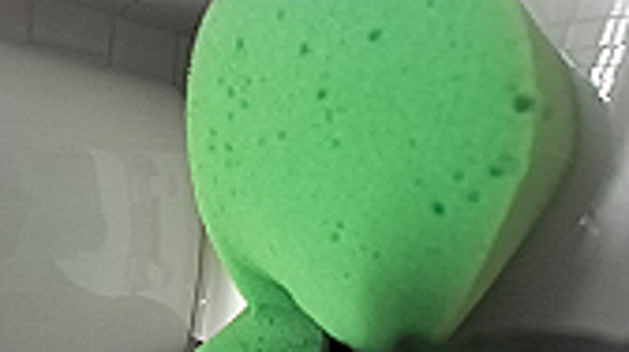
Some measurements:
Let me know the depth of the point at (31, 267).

27.0 centimeters

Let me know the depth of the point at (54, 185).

27.3 centimeters

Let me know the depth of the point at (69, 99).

28.3 centimeters

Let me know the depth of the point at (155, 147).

31.9 centimeters

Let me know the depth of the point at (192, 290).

35.2 centimeters

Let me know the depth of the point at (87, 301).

29.7 centimeters

